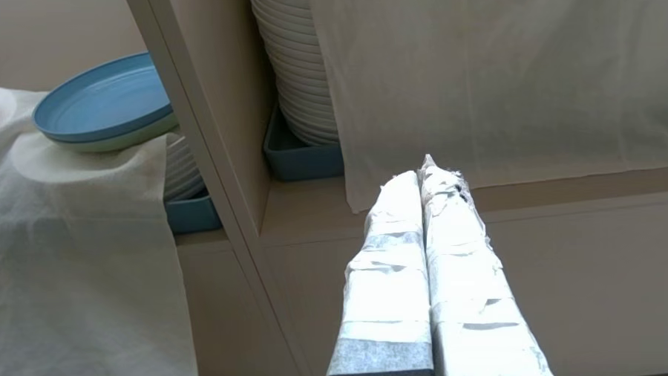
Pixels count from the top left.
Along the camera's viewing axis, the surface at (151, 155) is 492 millimetres out.
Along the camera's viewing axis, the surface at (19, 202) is 509 millimetres out.
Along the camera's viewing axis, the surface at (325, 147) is 518 millimetres out.
